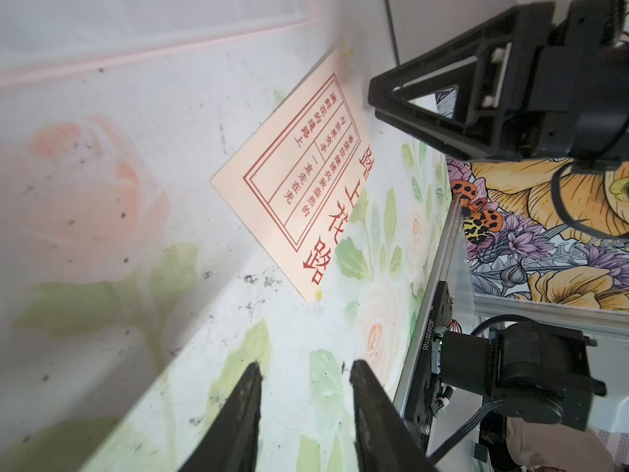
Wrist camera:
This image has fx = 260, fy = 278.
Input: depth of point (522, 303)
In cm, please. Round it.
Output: 62 centimetres
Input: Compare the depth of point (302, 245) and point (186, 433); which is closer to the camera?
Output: point (186, 433)
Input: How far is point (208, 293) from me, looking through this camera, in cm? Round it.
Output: 11 centimetres
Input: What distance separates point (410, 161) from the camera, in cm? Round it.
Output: 32 centimetres
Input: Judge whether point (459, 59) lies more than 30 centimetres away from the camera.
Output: no
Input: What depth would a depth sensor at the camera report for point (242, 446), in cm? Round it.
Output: 7 centimetres
